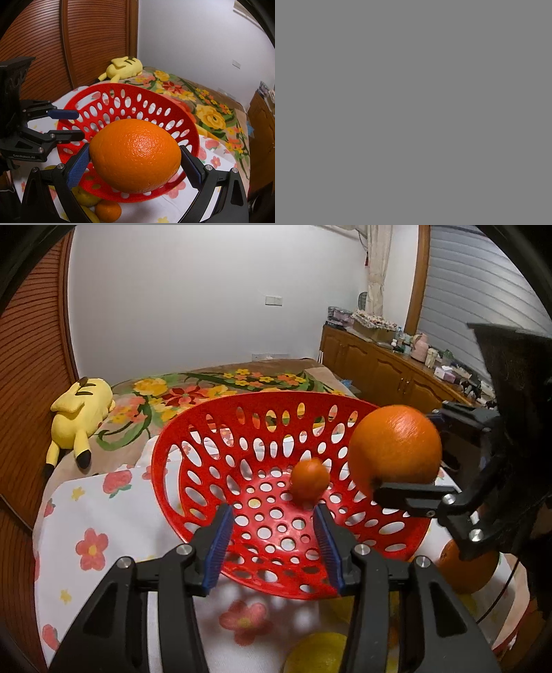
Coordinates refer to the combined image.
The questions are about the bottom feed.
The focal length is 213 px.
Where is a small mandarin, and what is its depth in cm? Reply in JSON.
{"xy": [310, 479], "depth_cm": 22.3}
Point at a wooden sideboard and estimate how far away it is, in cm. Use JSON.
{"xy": [390, 370], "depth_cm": 132.1}
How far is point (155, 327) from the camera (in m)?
1.365
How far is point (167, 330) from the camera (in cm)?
143.1
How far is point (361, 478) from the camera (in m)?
0.137
